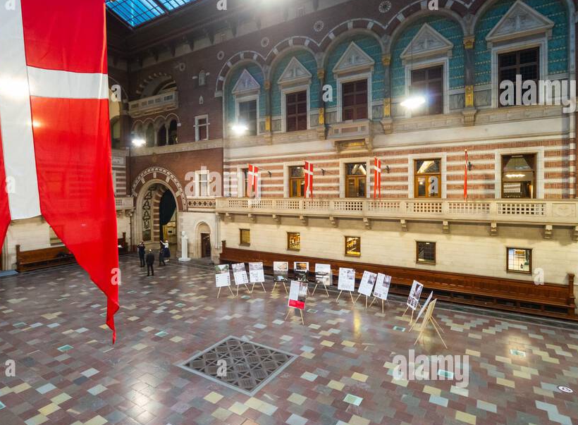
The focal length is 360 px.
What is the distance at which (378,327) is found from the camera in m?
13.8

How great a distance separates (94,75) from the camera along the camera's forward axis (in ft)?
13.2

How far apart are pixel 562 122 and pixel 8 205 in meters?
20.2

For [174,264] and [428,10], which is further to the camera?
[174,264]

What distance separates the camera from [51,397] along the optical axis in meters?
7.73

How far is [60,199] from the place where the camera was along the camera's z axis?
3584mm

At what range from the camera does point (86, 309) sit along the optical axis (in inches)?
542

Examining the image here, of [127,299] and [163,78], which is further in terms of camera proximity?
[163,78]

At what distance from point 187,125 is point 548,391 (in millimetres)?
24005

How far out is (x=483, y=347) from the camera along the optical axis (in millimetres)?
12733

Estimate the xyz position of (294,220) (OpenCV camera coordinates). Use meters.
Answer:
(0.13, 0.52, 21.81)

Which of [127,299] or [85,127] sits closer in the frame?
[85,127]

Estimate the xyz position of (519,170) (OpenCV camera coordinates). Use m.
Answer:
(9.89, -1.82, 18.31)

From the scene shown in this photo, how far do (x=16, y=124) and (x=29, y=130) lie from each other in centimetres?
13

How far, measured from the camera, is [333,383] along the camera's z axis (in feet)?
31.5

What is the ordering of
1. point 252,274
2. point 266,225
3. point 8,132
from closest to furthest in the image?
point 8,132 < point 252,274 < point 266,225

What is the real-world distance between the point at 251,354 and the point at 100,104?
8.80 meters

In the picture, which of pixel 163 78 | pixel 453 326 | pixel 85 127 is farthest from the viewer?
pixel 163 78

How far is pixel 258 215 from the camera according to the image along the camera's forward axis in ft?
75.3

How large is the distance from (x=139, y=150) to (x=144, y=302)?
17491 mm

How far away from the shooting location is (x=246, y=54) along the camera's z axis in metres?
23.9

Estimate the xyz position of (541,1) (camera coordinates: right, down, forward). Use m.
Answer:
(10.48, -9.05, 18.02)

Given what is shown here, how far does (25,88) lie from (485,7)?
2059cm
